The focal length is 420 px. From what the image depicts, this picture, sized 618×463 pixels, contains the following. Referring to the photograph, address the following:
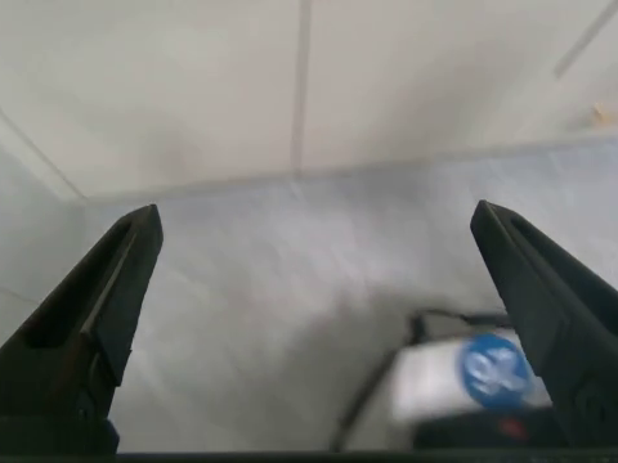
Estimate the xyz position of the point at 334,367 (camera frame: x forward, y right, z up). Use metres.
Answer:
(0.800, 0.048, -0.259)

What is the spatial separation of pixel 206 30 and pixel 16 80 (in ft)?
0.763

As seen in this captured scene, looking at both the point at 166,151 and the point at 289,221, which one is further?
the point at 289,221

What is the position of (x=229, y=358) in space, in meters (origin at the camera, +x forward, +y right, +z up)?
(0.787, -0.150, -0.240)

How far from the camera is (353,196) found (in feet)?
3.034

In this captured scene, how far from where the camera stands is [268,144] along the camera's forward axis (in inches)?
27.74

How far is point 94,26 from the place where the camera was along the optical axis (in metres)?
0.436

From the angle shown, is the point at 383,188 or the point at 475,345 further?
the point at 383,188

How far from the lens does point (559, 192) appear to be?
975 millimetres

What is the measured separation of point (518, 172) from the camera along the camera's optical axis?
981 millimetres

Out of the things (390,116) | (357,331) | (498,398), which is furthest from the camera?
(357,331)

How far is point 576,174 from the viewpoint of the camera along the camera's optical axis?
3.259 feet

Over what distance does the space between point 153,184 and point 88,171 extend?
112mm

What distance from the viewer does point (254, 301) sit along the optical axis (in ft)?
2.716

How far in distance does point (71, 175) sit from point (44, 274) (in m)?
0.166

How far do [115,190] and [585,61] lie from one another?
0.791m

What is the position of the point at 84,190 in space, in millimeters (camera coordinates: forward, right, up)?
(718, -393, 71)

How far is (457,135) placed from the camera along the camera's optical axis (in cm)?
79.6

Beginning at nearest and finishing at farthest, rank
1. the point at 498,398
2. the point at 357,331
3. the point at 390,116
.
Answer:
the point at 498,398, the point at 390,116, the point at 357,331

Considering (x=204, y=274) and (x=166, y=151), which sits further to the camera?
(x=204, y=274)

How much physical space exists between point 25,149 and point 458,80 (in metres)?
0.647

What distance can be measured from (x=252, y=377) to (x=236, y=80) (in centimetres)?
52.6

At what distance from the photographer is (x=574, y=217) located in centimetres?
95.9
